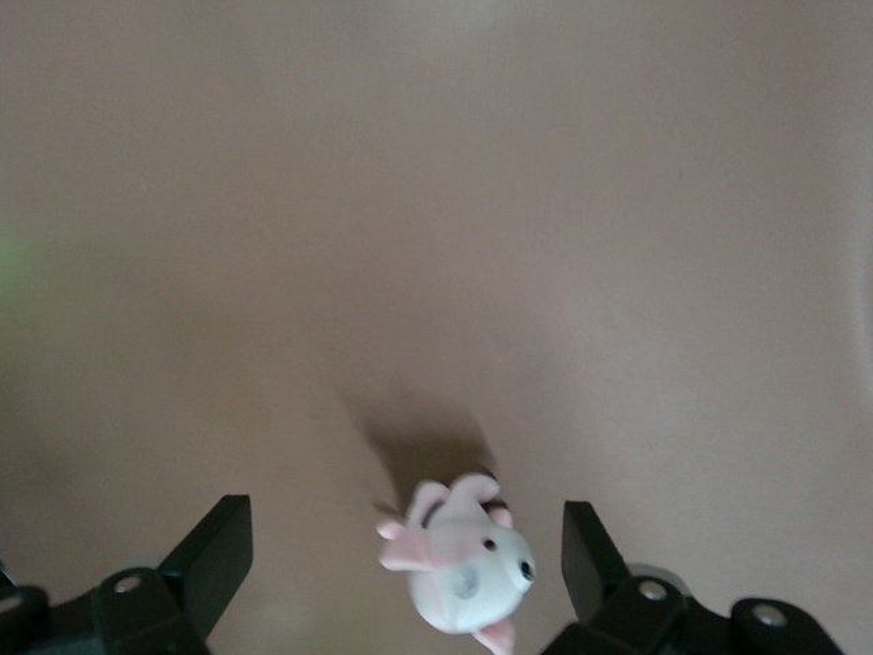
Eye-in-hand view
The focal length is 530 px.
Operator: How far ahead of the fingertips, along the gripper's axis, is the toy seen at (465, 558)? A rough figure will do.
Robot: 30 centimeters more.
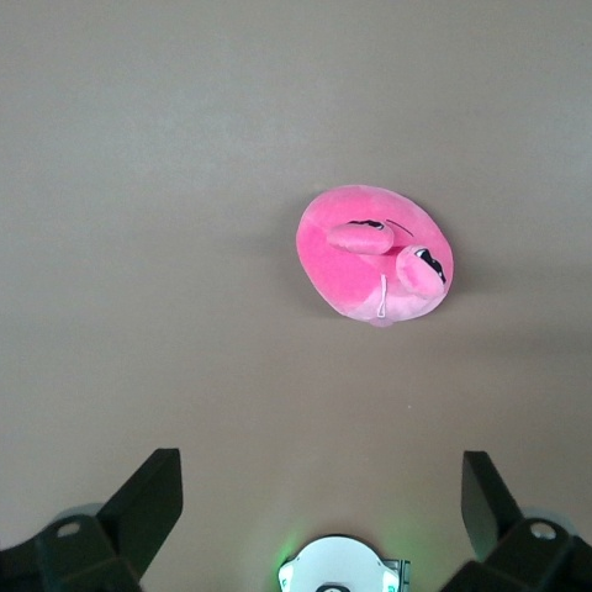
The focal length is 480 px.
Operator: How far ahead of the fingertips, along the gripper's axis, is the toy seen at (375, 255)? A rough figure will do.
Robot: 32 centimeters more.
